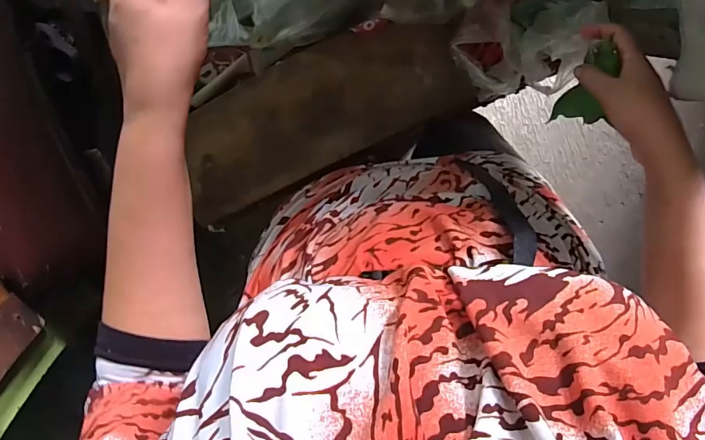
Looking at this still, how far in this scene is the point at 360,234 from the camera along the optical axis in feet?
1.105

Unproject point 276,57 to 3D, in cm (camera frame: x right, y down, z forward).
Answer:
(-10.4, -21.1, 60.1)

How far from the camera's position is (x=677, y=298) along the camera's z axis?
328 mm

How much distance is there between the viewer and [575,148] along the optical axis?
1313mm

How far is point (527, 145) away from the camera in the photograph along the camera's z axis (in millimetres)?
1322

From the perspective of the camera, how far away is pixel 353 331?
0.701 feet

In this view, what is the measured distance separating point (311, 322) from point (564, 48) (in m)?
0.398

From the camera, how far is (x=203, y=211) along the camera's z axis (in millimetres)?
660

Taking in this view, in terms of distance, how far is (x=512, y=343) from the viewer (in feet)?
0.671

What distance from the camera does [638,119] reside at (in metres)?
0.354

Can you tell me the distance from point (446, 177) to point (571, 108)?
0.152 metres

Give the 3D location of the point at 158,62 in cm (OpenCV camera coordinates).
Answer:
(-12.8, -9.9, 28.0)

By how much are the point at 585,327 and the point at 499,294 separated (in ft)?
0.150

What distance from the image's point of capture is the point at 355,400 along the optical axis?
19.2cm

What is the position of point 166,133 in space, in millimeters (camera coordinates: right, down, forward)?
(-125, -56, 299)
